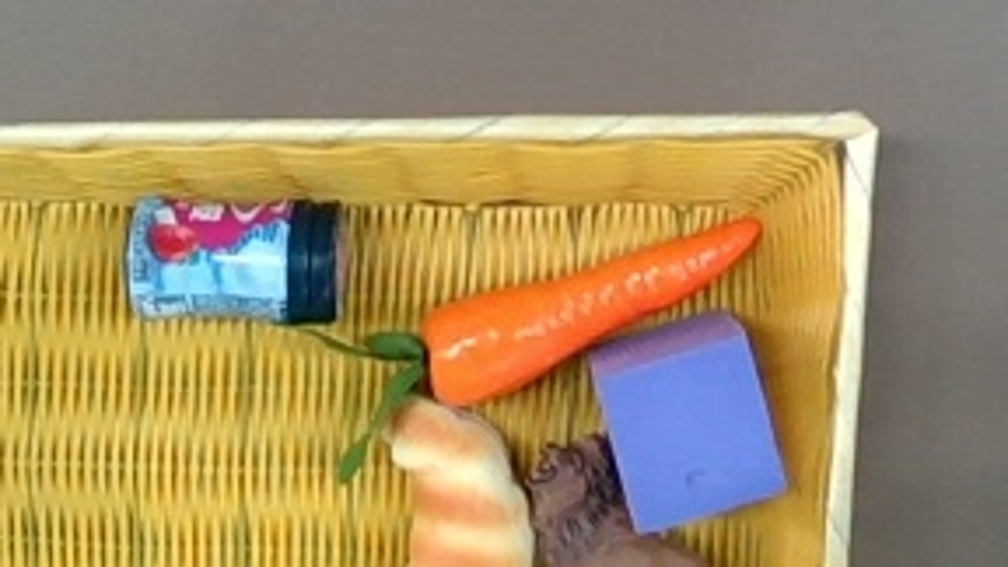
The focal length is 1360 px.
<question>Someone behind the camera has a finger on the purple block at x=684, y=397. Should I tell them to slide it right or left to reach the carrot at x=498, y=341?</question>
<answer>Left</answer>
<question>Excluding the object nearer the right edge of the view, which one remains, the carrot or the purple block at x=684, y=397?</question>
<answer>The carrot</answer>
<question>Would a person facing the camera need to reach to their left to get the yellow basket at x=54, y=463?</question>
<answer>No</answer>
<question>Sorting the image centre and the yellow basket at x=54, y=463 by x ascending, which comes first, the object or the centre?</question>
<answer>The object</answer>
